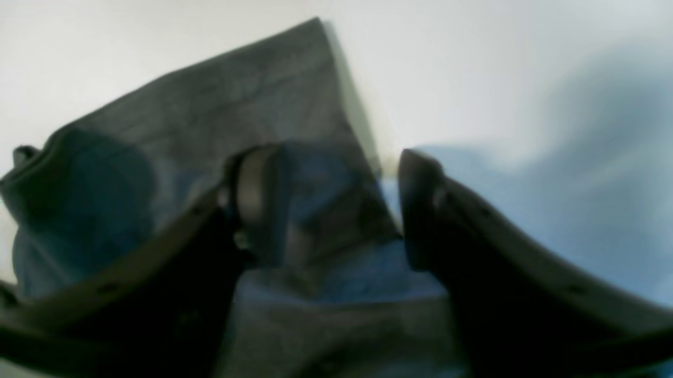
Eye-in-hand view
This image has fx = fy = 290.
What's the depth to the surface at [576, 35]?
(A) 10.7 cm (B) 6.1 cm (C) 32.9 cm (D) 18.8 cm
(A) 10.7 cm
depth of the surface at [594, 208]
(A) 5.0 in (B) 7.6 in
(A) 5.0 in
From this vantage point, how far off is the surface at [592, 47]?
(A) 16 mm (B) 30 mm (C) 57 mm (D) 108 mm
(D) 108 mm
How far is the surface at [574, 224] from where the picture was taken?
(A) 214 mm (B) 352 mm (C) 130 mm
(C) 130 mm
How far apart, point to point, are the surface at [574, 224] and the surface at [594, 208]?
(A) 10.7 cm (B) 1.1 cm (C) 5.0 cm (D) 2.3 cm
(B) 1.1 cm
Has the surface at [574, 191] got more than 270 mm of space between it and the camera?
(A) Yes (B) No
(B) No
